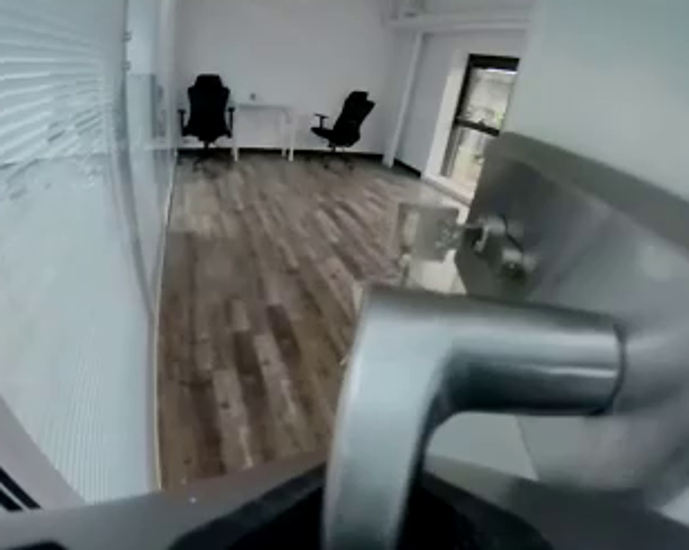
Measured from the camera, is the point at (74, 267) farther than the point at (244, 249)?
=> no
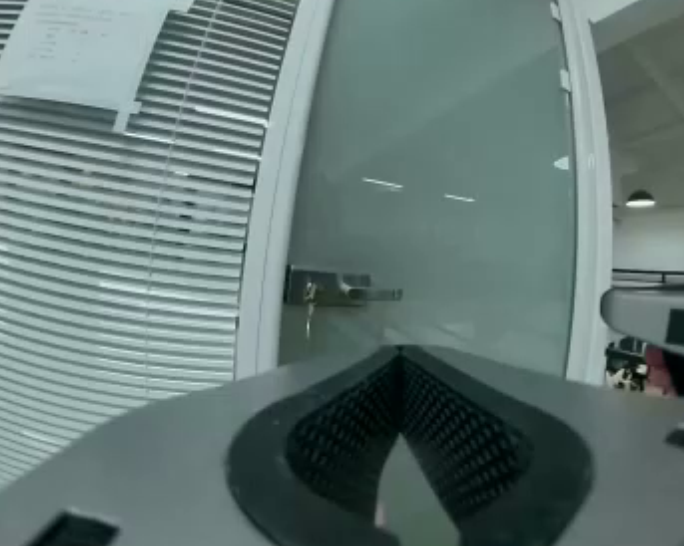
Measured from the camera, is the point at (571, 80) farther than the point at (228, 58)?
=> yes
